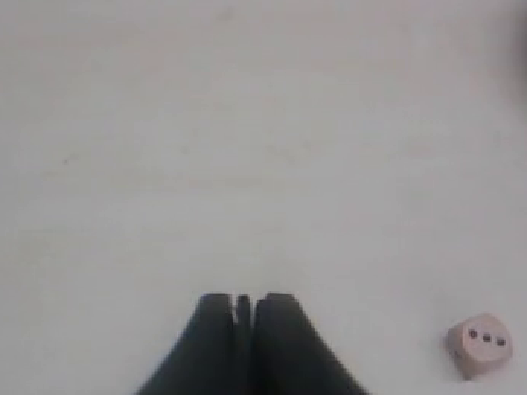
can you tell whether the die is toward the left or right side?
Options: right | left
right
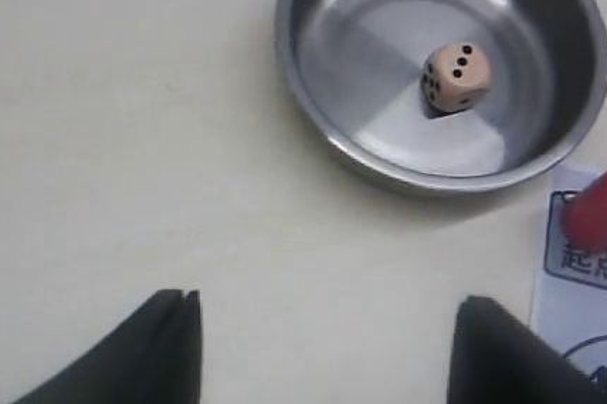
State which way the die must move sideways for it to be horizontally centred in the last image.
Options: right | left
left
